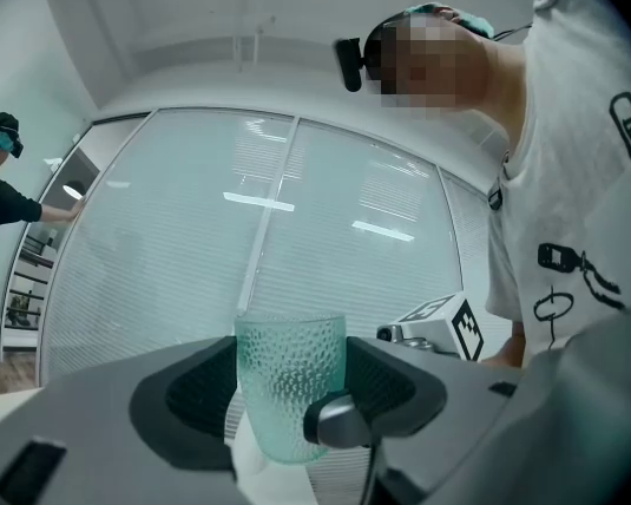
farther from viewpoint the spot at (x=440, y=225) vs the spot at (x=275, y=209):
The spot at (x=440, y=225).
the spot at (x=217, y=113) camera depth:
92.3 cm.
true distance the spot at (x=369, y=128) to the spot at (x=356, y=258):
104.3 cm.
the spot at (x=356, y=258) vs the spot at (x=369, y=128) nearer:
The spot at (x=356, y=258).
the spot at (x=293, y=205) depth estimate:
79.3 cm.
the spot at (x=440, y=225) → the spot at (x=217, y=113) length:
162.0 cm.
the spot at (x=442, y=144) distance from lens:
141.2 cm.
